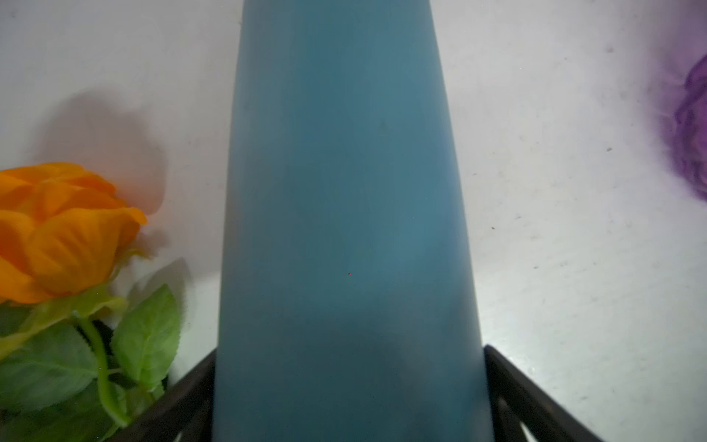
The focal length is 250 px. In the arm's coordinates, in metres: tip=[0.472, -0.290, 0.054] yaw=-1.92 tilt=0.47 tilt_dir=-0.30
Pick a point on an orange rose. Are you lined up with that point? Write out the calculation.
Orange rose: pixel (67, 226)
Where the gripper would land: (351, 313)
Gap right in the picture ≈ -0.119 m
Gap up in the picture ≈ 0.046 m
Picture right, in the arm's axes = (cos(yaw), sin(yaw)) = (cos(-1.92), sin(-1.92)) = (-0.342, -0.940)
Picture up, in the arm's axes = (-sin(yaw), cos(yaw)) = (0.940, -0.342)
Move = gap right * picture right + gap up * picture up = -0.119 * (-0.342, -0.940) + 0.046 * (0.940, -0.342) = (0.084, 0.096) m
Goal = tip + move = (0.472, -0.290) + (0.084, 0.096) = (0.556, -0.194) m
Length of the move = sqrt(0.084^2 + 0.096^2) = 0.128 m
Lined up (within 0.02 m)? 0.128 >= 0.02, so no
